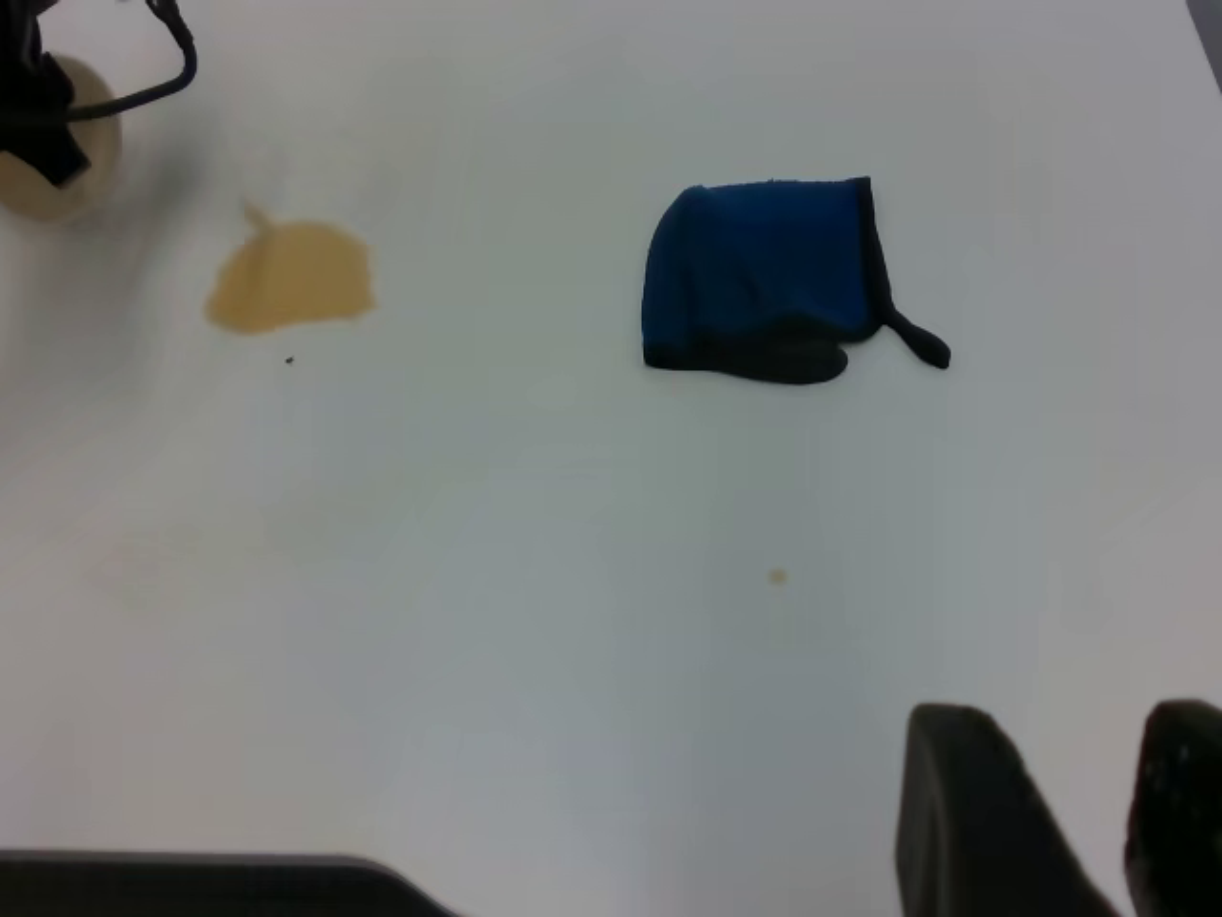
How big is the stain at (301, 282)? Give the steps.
Physical size: about 8.3 cm
Opposite edges: (226, 264), (372, 300)
Size in pixels = sqrt((372 - 226)^2 + (300 - 264)^2) = 150 px
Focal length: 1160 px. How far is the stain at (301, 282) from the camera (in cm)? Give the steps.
Depth = focal length * physical size / size in pixels = 1160 * 8.3 / 150 = 64.2 cm
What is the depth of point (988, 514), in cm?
53.0
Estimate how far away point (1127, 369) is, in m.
0.570
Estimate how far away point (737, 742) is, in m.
0.477
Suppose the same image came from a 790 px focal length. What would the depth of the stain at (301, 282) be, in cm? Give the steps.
Depth = focal length * physical size / size in pixels = 790 * 8.3 / 150 = 43.7 cm
